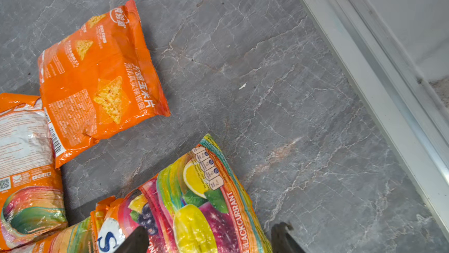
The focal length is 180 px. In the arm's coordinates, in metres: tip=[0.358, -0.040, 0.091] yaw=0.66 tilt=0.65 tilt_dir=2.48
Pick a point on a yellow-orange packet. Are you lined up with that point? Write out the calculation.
Yellow-orange packet: at (102, 92)
Going straight down, the gripper lands at: (216, 213)
Gap right in the picture ~ -0.114 m
Gap up in the picture ~ 0.103 m
Picture right, in the arm's axes = (cos(yaw), sin(yaw)) = (cos(0.66), sin(0.66)) = (0.790, 0.613)
Picture up, in the arm's axes = (-sin(yaw), cos(yaw)) = (-0.613, 0.790)
Move = gap right * picture right + gap up * picture up = -0.114 * (0.790, 0.613) + 0.103 * (-0.613, 0.790) = (-0.153, 0.011) m
New position = tip + move = (0.358, -0.040) + (-0.153, 0.011) = (0.205, -0.029) m
Distance to move = sqrt((-0.153)**2 + 0.011**2) = 0.153 m
Lined up (within 0.02 m)? 0.153 >= 0.02, so no
